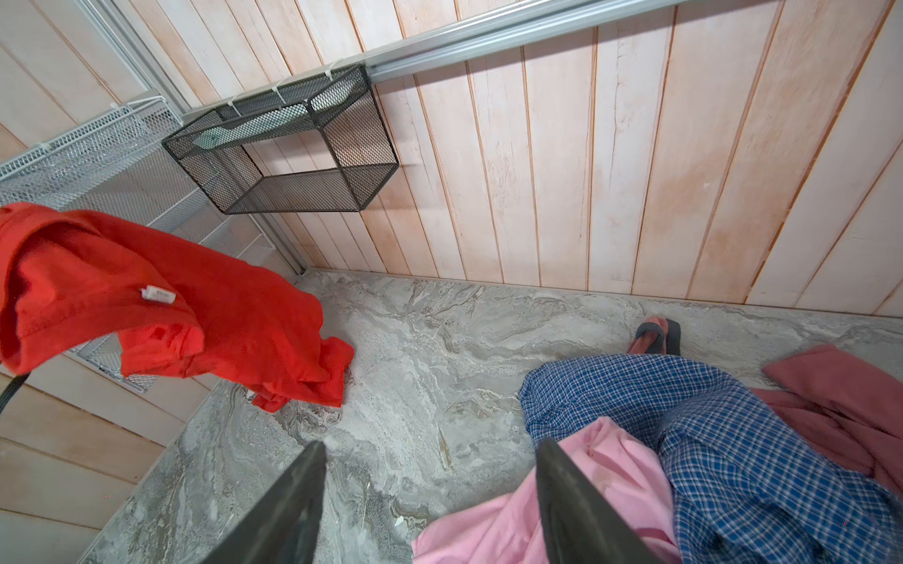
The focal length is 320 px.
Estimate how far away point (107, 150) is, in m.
0.473
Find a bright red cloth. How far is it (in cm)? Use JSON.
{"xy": [240, 325], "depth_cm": 39.6}
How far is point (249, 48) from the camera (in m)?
0.484
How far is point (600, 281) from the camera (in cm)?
52.5
